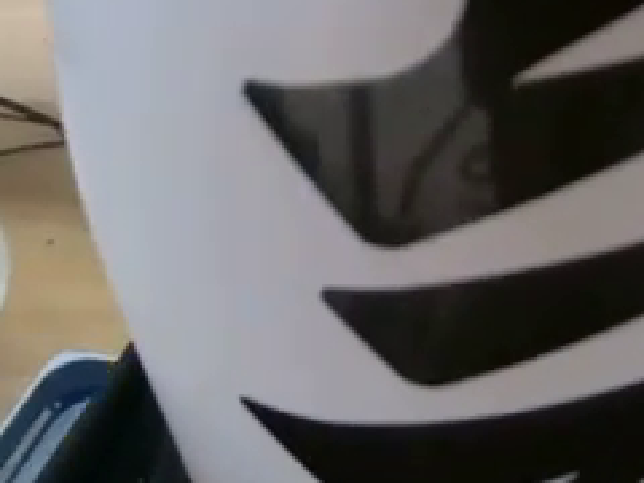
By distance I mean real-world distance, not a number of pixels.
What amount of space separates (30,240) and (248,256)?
0.456 m

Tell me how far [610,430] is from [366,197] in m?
0.024

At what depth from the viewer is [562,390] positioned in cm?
5.8

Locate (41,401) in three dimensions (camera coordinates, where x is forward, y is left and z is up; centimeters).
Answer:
(25.7, 7.9, -4.6)

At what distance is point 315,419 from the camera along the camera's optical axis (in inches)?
2.58

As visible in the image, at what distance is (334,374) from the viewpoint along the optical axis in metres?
0.062

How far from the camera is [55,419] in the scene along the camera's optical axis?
252 mm

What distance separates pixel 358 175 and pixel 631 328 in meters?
0.020

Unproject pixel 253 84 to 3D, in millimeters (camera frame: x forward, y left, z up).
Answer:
(54, 4, 9)

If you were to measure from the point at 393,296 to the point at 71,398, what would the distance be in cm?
21.8

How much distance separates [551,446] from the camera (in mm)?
61

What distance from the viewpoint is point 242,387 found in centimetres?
6.8

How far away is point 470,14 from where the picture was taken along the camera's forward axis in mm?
48

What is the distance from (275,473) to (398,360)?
18mm

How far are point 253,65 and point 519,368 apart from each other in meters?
0.026

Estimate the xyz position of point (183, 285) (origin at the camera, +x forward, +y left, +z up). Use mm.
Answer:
(65, 10, -3)

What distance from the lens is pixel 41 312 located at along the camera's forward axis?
1.392ft

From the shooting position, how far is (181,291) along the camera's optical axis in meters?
0.066
